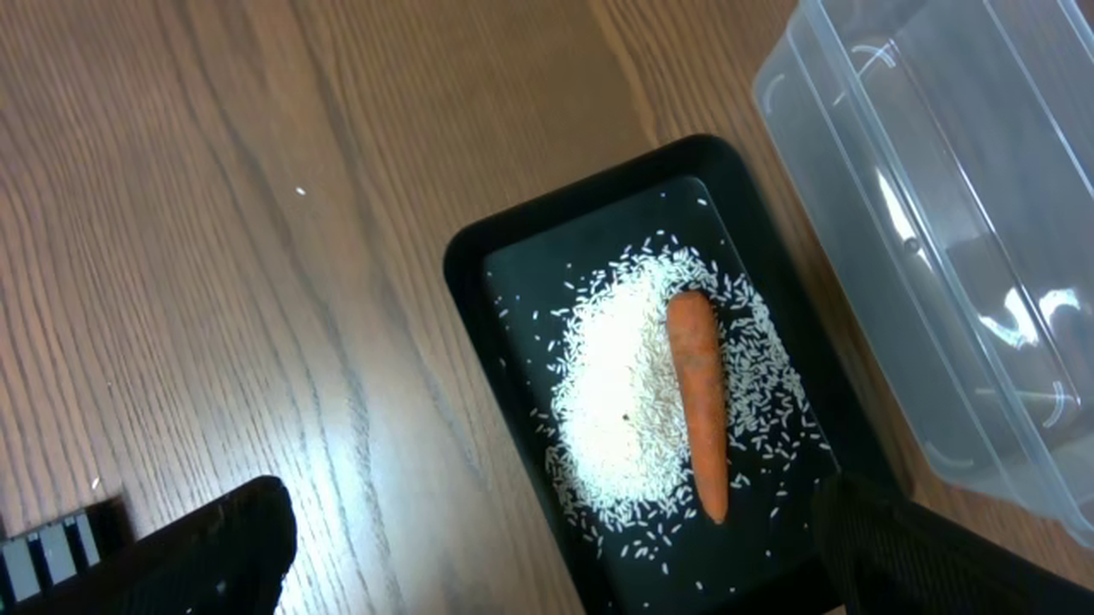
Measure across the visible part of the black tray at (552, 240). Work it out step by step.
True span ≈ 20.0 cm
Opposite edges: (527, 469), (826, 343)
Span in pixels = √((826 - 527)² + (469 - 343)²) = 324 px
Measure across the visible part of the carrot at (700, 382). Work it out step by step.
True span ≈ 13.9 cm
Opposite edges: (687, 292), (722, 521)
Span in pixels = √((722 - 687)² + (521 - 292)²) = 232 px
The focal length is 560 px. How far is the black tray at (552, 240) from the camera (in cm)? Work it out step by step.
Depth = focal length × true span / span in pixels = 560 × 20.0 / 324 = 34.6 cm
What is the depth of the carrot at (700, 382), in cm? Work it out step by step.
Depth = focal length × true span / span in pixels = 560 × 13.9 / 232 = 33.6 cm
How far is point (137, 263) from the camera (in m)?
0.344
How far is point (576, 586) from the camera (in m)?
0.317
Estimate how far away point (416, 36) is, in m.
0.371
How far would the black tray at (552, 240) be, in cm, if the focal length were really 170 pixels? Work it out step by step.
Depth = focal length × true span / span in pixels = 170 × 20.0 / 324 = 10.5 cm
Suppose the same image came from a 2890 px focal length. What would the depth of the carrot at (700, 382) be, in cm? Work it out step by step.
Depth = focal length × true span / span in pixels = 2890 × 13.9 / 232 = 173.2 cm
